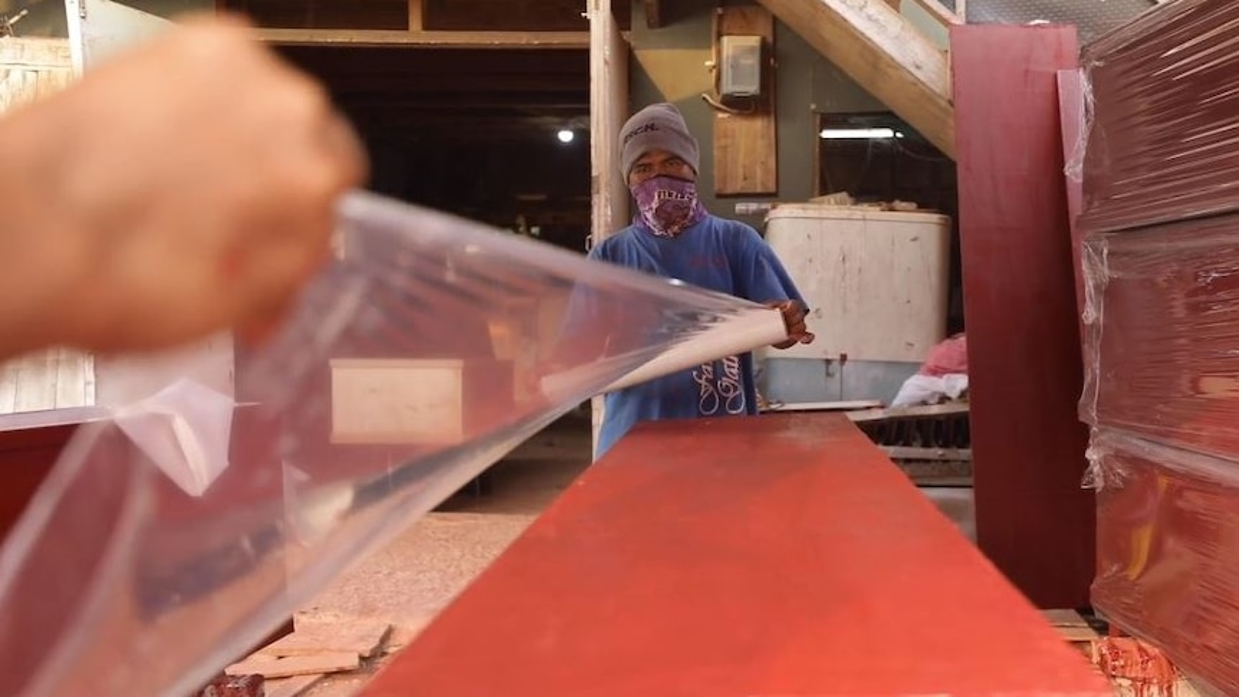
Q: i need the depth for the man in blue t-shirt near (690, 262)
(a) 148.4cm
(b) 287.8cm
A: (b)
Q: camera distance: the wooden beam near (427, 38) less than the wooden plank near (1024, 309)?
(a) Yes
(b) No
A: (b)
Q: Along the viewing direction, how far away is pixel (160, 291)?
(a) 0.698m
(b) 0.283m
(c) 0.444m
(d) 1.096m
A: (d)
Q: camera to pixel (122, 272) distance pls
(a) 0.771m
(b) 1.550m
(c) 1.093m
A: (c)
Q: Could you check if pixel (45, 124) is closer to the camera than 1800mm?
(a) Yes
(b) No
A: (a)
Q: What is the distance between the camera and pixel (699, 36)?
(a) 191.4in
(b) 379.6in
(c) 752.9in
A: (a)
